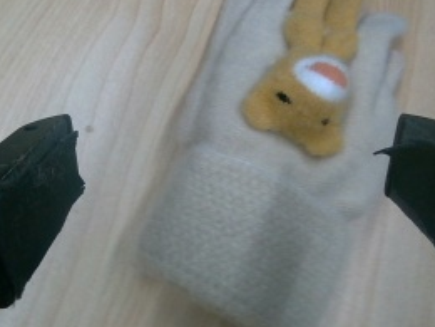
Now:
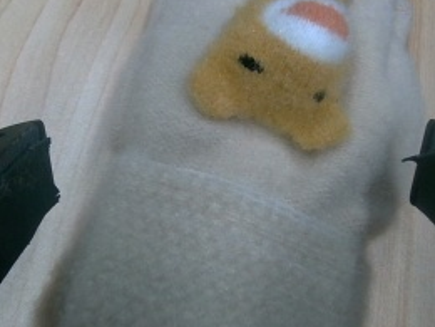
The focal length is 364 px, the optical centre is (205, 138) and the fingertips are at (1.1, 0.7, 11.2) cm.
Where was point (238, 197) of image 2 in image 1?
[268, 179]
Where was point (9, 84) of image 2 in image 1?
[101, 91]
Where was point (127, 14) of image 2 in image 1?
[190, 45]
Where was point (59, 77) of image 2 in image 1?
[139, 89]
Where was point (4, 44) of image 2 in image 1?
[99, 61]
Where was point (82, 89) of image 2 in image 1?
[155, 99]
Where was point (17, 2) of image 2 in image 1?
[109, 30]
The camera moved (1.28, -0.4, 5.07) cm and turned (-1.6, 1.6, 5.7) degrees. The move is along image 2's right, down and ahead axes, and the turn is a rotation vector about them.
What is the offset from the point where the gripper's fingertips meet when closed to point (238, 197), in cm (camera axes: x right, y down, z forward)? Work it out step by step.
Match in image 1: (268, 179)
Lens distortion: small
Corrected for the turn = (268, 179) rotated by (1.6, -1.6, -5.7) degrees = (261, 163)
Shift in y = 163 - 197 = -34 px
Pixels from centre = 163 - 138 = 25 px
Depth = (focal length * move down - pixels from centre * move ahead) / shift = (364 * (-0.4) - 25 * 5.07) / (-34) = (-145.6 - 126.75) / (-34) = -272.35 / (-34) = 8.0 cm
Right of the camera = (x - centre x) * depth / focal length = (238 - 205) * 8.0 / 364 = 0.7 cm
Down from the camera = (y - centre y) * depth / focal length = (197 - 138) * 8.0 / 364 = 1.3 cm
Offset = (right, down, depth) - fingertips = (0.7, 1.3, 8.0) - (1.1, 0.7, 11.2) = (-0.4, 0.6, -3.2) cm
Between the fingers? maybe
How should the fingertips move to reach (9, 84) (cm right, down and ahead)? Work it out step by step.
Match in image 1: (101, 91)
Lens distortion: small
Corrected for the turn = (101, 91) rotated by (1.6, -1.6, -5.7) degrees = (85, 91)
Shift in x = 85 - 9 = 76 px
Pixels from centre = 85 - 205 = -120 px
Depth = (focal length * move right - pixels from centre * move ahead) / shift = (364 * 1.28 - (-120) * 5.07) / 76 = (465.92 - (-608.4)) / 76 = 1074.32 / 76 = 14.1 cm
Right of the camera = (x - centre x) * depth / focal length = (9 - 205) * 14.1 / 364 = -7.6 cm
Down from the camera = (y - centre y) * depth / focal length = (84 - 138) * 14.1 / 364 = -2.1 cm
Offset = (right, down, depth) - fingertips = (-7.6, -2.1, 14.1) - (1.1, 0.7, 11.2) = (-8.7, -2.8, 2.9) cm
Between the fingers? no
